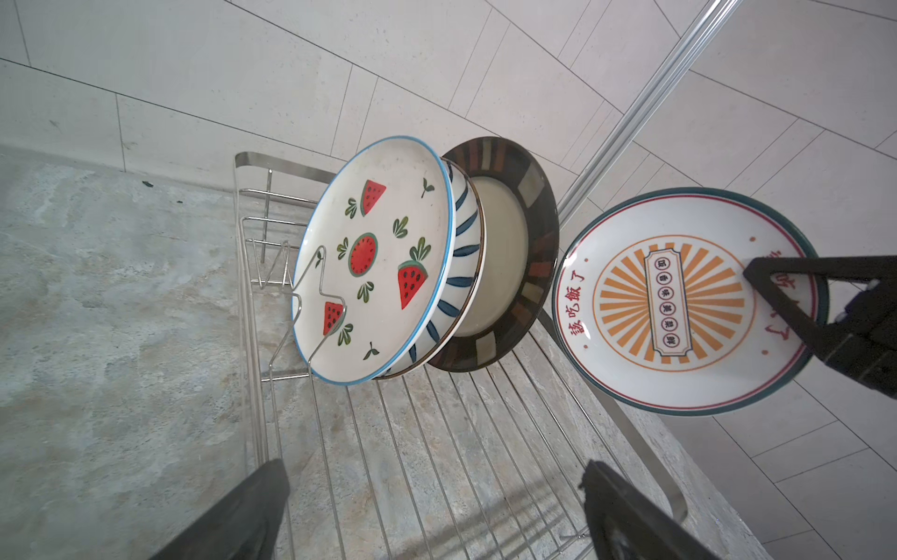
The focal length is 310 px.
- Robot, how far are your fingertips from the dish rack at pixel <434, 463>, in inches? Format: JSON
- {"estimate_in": 9.1}
